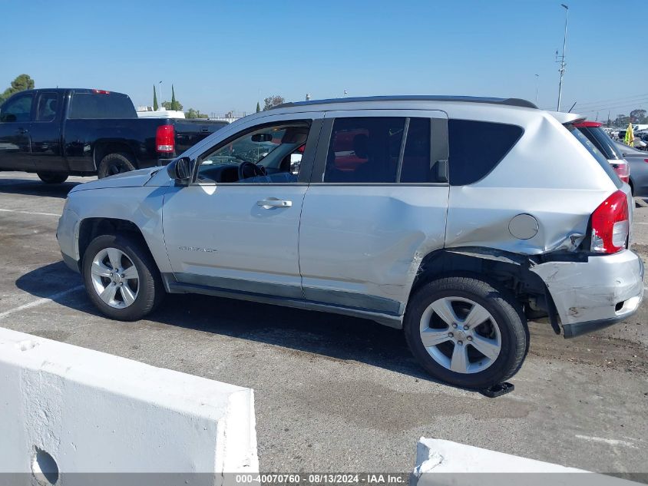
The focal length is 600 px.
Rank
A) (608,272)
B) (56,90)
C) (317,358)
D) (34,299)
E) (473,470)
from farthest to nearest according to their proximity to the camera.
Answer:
(56,90) > (34,299) > (317,358) > (608,272) > (473,470)

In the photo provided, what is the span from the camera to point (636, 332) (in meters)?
5.15

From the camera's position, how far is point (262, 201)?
179 inches

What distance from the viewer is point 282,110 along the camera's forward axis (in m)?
4.75

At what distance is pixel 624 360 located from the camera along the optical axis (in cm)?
460

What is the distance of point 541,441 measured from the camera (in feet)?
11.4

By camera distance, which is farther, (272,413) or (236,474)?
(272,413)

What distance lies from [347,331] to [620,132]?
42699mm

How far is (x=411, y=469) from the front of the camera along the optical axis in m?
3.17

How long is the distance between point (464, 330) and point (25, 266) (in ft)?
17.9

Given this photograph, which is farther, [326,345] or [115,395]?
[326,345]

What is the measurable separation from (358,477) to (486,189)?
78.4 inches

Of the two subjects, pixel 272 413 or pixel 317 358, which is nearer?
pixel 272 413

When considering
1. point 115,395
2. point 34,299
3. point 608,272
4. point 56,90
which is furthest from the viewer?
point 56,90

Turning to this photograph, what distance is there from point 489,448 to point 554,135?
2009 mm

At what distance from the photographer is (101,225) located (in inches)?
214

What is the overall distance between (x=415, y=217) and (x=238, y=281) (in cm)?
157

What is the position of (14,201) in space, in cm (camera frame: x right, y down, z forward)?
(-607, -81, 1170)

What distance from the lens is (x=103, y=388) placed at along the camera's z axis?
250 centimetres

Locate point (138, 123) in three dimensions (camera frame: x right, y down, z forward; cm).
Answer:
(-331, -212, 1062)

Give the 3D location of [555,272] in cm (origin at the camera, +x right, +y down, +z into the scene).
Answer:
(145, 19, 374)

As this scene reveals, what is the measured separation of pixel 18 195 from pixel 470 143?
11.3 meters

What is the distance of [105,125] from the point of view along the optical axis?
1091cm
